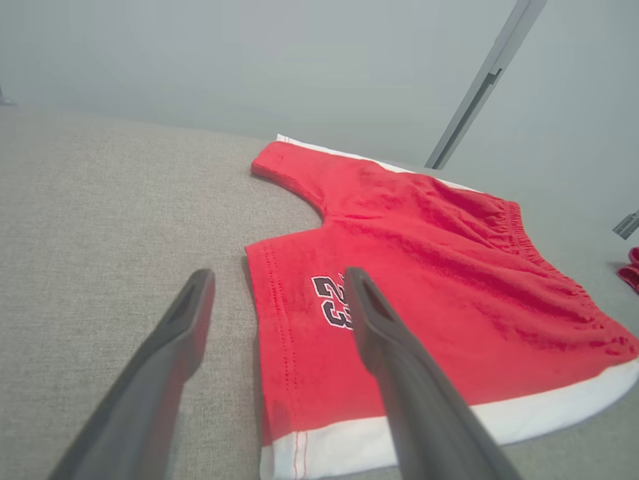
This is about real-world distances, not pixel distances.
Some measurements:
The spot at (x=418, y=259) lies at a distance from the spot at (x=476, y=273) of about 1.8 inches.
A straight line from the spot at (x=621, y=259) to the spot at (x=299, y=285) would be 19.7 inches long.
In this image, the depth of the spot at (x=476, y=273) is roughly 11.1 inches.
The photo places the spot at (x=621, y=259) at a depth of 18.8 inches.
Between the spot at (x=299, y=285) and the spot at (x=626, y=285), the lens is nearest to the spot at (x=299, y=285).
